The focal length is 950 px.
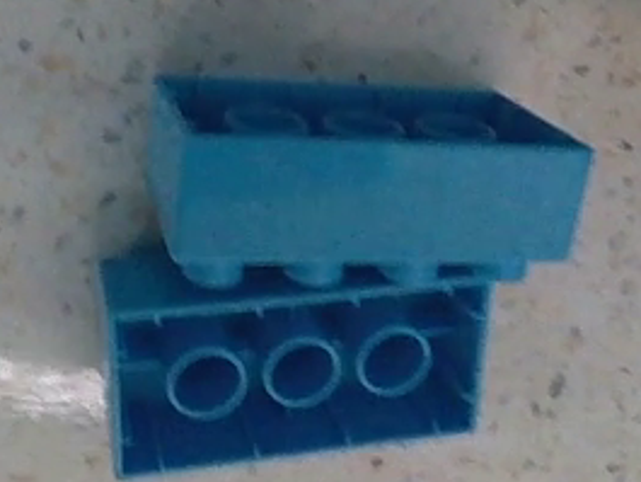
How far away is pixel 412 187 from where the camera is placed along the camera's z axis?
139mm

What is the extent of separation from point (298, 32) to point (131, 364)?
2.40 inches

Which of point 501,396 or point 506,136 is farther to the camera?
point 501,396

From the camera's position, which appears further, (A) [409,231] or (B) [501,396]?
(B) [501,396]

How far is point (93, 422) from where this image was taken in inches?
6.98

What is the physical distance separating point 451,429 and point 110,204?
0.071m

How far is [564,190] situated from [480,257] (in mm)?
16

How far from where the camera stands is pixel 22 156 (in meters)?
0.151

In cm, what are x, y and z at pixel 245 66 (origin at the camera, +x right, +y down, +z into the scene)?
(-1.3, -2.9, 15.6)

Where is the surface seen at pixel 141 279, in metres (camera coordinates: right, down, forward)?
(-0.029, 0.006, 0.150)

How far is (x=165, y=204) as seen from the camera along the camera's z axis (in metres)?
0.140

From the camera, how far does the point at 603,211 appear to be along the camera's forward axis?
0.191 m

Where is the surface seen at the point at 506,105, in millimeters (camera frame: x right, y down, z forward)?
(32, -24, 166)

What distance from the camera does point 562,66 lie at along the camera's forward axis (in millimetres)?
174

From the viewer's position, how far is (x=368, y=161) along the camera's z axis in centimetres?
13.5

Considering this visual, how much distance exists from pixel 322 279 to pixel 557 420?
89mm

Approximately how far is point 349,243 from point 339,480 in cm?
7.8

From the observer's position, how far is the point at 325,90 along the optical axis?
0.162 metres

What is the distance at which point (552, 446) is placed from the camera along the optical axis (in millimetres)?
214

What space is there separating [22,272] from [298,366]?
50 mm

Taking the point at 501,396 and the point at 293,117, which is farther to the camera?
the point at 501,396
